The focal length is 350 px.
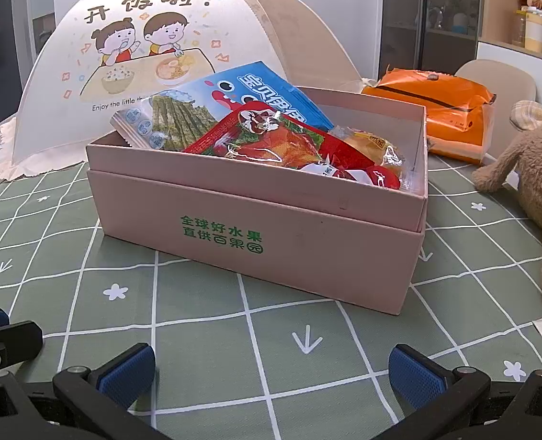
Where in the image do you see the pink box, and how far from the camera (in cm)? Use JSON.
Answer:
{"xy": [268, 236], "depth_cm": 17.9}

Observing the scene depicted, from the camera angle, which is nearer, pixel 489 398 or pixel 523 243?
pixel 489 398

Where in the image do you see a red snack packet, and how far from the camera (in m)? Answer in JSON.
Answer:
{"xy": [268, 141], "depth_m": 0.230}

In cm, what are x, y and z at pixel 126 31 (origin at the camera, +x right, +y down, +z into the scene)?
(-18.0, -24.7, 38.6)

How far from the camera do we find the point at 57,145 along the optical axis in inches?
14.70

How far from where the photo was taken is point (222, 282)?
19.5cm

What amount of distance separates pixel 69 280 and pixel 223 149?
0.128m

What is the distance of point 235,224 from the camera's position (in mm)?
182

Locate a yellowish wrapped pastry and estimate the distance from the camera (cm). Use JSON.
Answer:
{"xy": [373, 148], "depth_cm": 25.5}

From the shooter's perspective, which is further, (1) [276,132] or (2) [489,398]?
(1) [276,132]

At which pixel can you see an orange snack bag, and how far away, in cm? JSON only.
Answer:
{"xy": [435, 107], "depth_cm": 35.3}

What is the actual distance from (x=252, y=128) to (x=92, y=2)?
381 millimetres

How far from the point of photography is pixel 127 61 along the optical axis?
1.264ft

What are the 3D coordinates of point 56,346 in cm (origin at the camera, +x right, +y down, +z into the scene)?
(-11.1, 6.1, 15.2)

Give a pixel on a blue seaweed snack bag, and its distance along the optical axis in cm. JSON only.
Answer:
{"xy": [220, 99], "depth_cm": 25.2}

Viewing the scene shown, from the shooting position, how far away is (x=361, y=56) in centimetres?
190.5

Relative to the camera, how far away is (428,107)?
0.357 metres

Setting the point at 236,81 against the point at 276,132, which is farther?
the point at 236,81

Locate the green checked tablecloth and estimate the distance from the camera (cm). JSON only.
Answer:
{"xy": [220, 324], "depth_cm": 17.0}

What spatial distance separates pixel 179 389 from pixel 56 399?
7.5 centimetres

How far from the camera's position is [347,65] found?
66.1 cm

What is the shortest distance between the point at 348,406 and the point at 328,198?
0.090 m

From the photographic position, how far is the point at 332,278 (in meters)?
0.176
